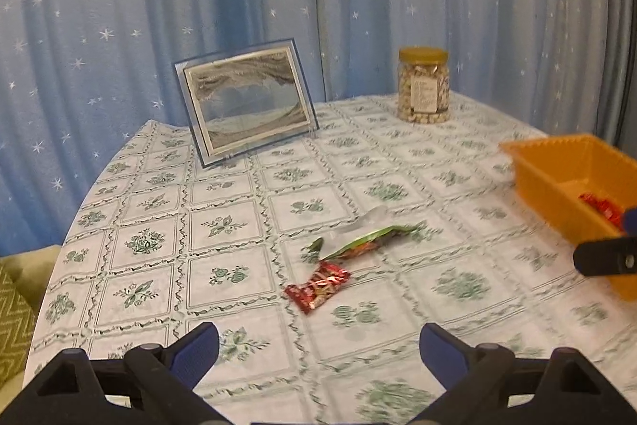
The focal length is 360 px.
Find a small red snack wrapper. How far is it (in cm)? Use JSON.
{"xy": [324, 281], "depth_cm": 30.9}
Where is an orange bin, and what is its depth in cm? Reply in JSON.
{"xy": [556, 169], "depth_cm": 42.4}
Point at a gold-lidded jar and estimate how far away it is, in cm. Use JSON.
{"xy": [423, 68], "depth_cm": 58.2}
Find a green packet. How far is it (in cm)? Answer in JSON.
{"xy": [375, 228], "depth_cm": 35.7}
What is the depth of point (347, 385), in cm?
24.2
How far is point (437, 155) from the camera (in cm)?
51.7
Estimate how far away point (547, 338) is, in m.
0.246
